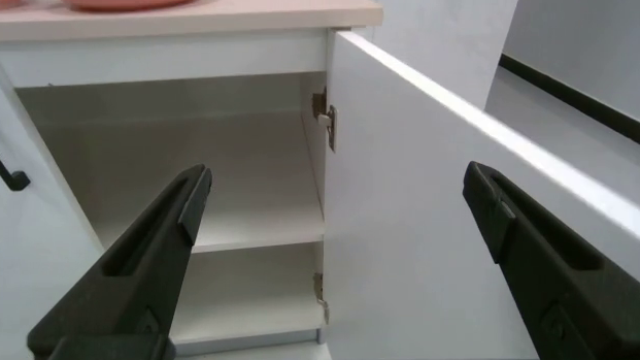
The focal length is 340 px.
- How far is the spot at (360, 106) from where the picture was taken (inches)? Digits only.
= 13.3
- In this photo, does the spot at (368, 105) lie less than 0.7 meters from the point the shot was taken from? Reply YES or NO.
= YES.
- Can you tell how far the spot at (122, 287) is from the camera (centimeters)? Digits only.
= 7.0
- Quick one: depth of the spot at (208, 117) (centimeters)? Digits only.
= 89.6
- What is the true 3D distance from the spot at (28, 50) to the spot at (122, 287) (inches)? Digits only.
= 15.8
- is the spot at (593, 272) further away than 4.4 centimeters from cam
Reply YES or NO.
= YES.
